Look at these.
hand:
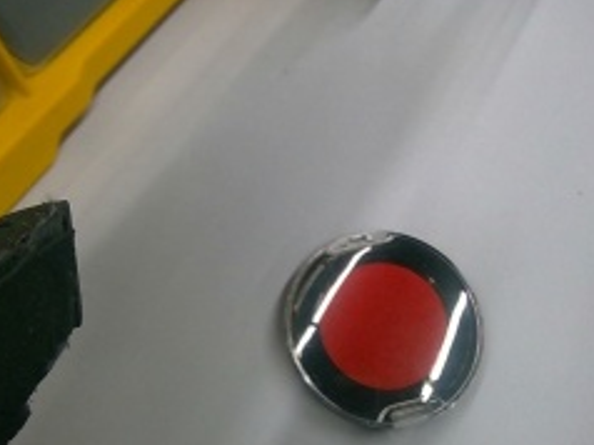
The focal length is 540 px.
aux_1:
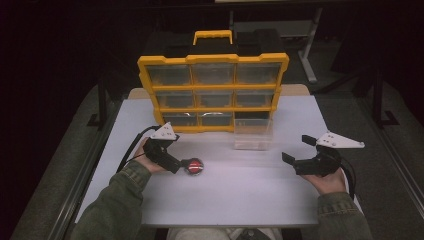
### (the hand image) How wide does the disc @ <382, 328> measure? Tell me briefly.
2.5 in

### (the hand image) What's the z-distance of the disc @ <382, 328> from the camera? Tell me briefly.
Depth: 6.9 in.

